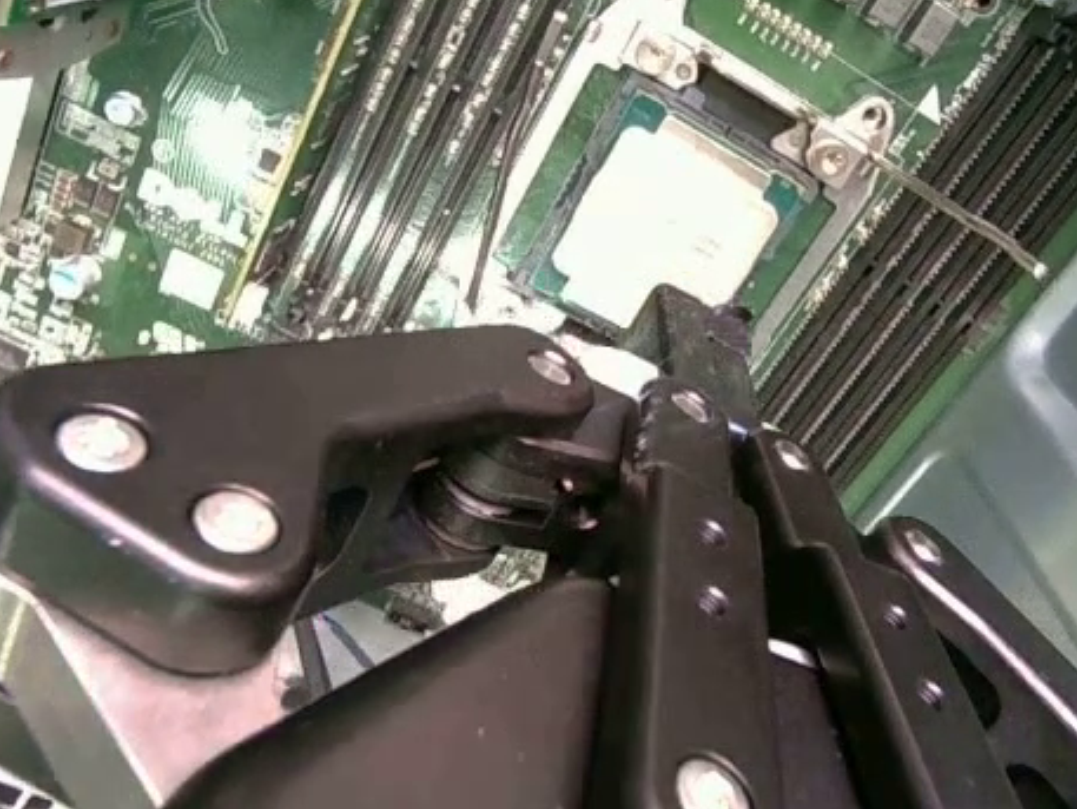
The photo places the cpu at a depth of 21.5 centimeters.
The cpu is approximately 4.2 centimeters in width.
The depth of the thin locking lever is 22.0 centimeters.
